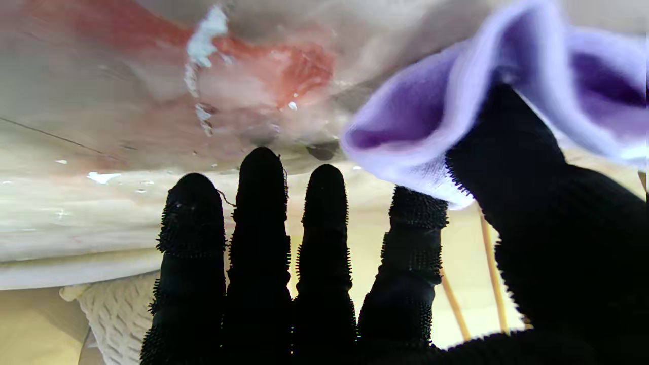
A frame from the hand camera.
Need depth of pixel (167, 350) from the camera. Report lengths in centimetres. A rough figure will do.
Close to 8 centimetres.

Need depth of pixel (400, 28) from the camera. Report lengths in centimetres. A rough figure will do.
Close to 5 centimetres.

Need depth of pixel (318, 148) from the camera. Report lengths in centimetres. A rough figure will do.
Close to 11 centimetres.

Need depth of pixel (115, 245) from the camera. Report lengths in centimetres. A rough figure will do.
Close to 36 centimetres.

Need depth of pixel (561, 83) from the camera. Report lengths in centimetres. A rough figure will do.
Close to 6 centimetres.

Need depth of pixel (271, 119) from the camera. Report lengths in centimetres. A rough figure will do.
Close to 8 centimetres.

